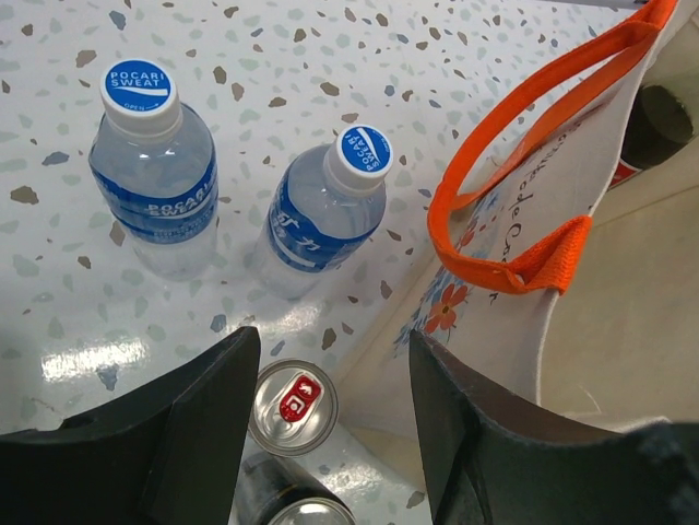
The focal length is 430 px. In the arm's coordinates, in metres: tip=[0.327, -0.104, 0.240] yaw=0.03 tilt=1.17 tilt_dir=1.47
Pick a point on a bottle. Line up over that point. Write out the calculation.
Bottle: at (151, 158)
Where the gripper would land: (288, 361)
Error right in the image ≈ -0.076 m
Error up in the image ≈ 0.087 m
Image right, in the arm's axes = (cos(yaw), sin(yaw)) = (cos(0.03), sin(0.03)) = (1.000, 0.030)
Image up, in the arm's axes = (-sin(yaw), cos(yaw)) = (-0.030, 1.000)
Move = error right · image right + error up · image up = -0.076 · (1.000, 0.030) + 0.087 · (-0.030, 1.000) = (-0.079, 0.085) m
New position = tip + move = (0.327, -0.104) + (-0.079, 0.085) = (0.248, -0.019) m
Distance to move = √((-0.079)² + 0.085²) = 0.116 m
Already lined up (within 0.02 m)? 0.116 ≥ 0.02, so no
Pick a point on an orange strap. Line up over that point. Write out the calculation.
Orange strap: at (547, 265)
Where the gripper would land: (288, 361)
Error right in the image ≈ 0.084 m
Error up in the image ≈ 0.029 m
Image right, in the arm's axes = (cos(yaw), sin(yaw)) = (cos(0.03), sin(0.03)) = (1.000, 0.030)
Image up, in the arm's axes = (-sin(yaw), cos(yaw)) = (-0.030, 1.000)
Move = error right · image right + error up · image up = 0.084 · (1.000, 0.030) + 0.029 · (-0.030, 1.000) = (0.083, 0.032) m
New position = tip + move = (0.327, -0.104) + (0.083, 0.032) = (0.410, -0.072) m
Distance to move = √(0.083² + 0.032²) = 0.089 m
Already lined up (within 0.02 m)? 0.089 ≥ 0.02, so no
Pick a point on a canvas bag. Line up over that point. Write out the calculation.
Canvas bag: at (486, 305)
Where the gripper would land: (288, 361)
Error right in the image ≈ 0.094 m
Error up in the image ≈ 0.026 m
Image right, in the arm's axes = (cos(yaw), sin(yaw)) = (cos(0.03), sin(0.03)) = (1.000, 0.030)
Image up, in the arm's axes = (-sin(yaw), cos(yaw)) = (-0.030, 1.000)
Move = error right · image right + error up · image up = 0.094 · (1.000, 0.030) + 0.026 · (-0.030, 1.000) = (0.093, 0.029) m
New position = tip + move = (0.327, -0.104) + (0.093, 0.029) = (0.420, -0.075) m
Distance to move = √(0.093² + 0.029²) = 0.097 m
Already lined up (within 0.02 m)? 0.097 ≥ 0.02, so no
